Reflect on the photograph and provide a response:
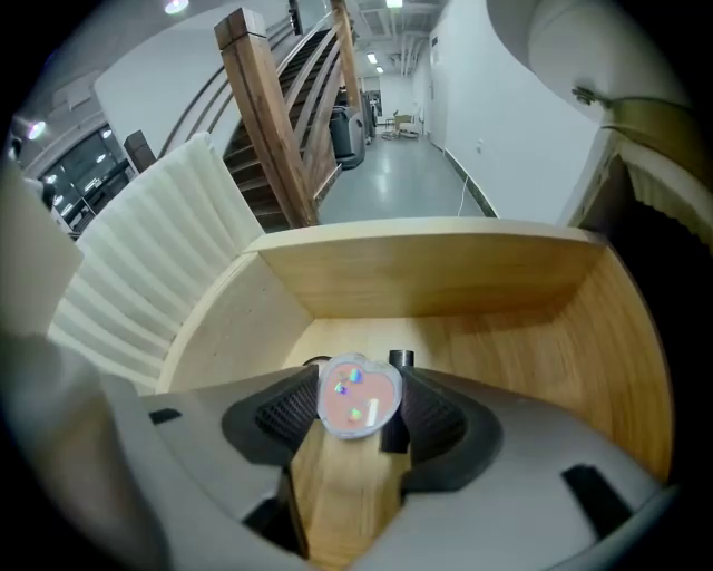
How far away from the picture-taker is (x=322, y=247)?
0.091m

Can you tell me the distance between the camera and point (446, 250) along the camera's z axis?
86mm

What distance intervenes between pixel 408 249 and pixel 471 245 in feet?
0.117

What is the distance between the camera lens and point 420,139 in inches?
103.68

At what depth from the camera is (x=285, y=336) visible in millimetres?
143

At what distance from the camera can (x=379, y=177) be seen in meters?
1.584

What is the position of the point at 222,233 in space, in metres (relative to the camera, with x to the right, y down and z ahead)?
(-0.081, -0.031, 0.080)

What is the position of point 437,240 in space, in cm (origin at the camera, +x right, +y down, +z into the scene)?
(4.0, -2.4, 8.1)

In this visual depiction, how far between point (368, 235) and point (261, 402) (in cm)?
8.6

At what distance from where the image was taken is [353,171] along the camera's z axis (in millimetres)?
1785

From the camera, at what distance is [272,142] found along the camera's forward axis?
58.3cm

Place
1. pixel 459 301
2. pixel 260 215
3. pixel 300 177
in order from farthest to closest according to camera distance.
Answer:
pixel 260 215 → pixel 300 177 → pixel 459 301

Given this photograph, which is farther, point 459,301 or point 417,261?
point 459,301

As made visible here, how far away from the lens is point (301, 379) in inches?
2.97

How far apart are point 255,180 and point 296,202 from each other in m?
0.940

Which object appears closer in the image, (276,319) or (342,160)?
(276,319)

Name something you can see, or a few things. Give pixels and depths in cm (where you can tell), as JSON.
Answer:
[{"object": "heart-shaped pink makeup case", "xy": [359, 396]}, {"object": "open wooden drawer", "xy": [446, 301], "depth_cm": 12.8}]

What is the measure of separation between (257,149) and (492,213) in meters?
1.455
